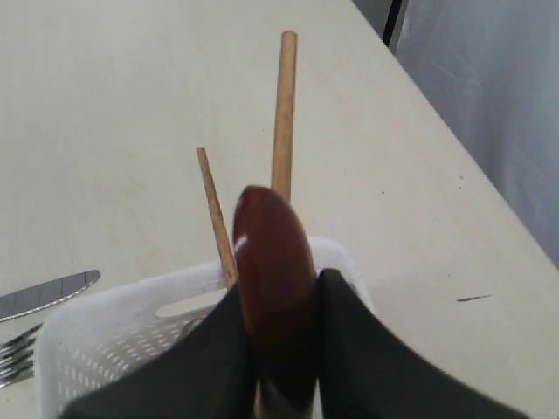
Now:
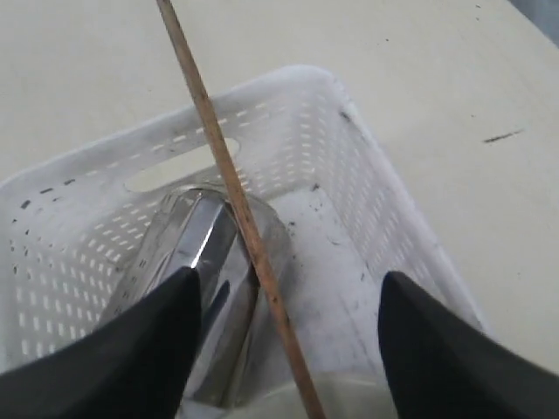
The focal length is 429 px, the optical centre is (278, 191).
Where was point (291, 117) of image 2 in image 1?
hidden
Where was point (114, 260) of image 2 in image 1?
[123, 369]
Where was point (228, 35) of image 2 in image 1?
[248, 164]
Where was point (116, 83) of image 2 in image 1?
[144, 192]
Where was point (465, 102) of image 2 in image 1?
[443, 260]
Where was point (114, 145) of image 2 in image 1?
[160, 284]
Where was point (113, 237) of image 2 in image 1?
[128, 350]
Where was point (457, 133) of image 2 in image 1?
[434, 287]
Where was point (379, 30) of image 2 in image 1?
[376, 182]
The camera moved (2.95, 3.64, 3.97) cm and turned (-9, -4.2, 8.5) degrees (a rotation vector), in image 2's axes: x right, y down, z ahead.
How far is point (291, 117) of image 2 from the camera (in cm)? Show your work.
In image 1: hidden, so can't triangulate
Estimated depth: about 19.5 cm
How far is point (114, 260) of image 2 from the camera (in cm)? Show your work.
In image 1: (123, 369)
Lens distortion: small
Without the rotation = (123, 369) rotated by (9, 4.2, -8.5) degrees = (186, 308)
Shift in x = 186 - 114 = 72 px
Pixels from centre = 186 - 278 = -92 px
Depth = (focal length * move right - pixels from centre * move ahead) / shift = (429 * 2.95 - (-92) * 3.97) / 72 = (1265.55 - (-365.24)) / 72 = 1630.79 / 72 = 22.6 cm
